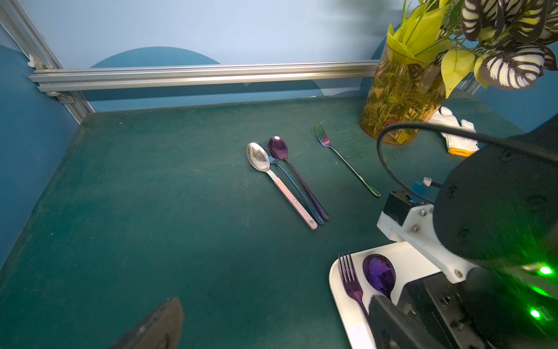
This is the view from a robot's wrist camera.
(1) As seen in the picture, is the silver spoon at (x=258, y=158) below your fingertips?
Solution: no
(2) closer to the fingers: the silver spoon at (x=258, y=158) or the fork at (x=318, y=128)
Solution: the silver spoon
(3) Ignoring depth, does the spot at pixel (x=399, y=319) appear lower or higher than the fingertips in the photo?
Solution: lower
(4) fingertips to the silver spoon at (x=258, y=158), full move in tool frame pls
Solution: left: 33 mm; down: 39 mm; forward: 302 mm
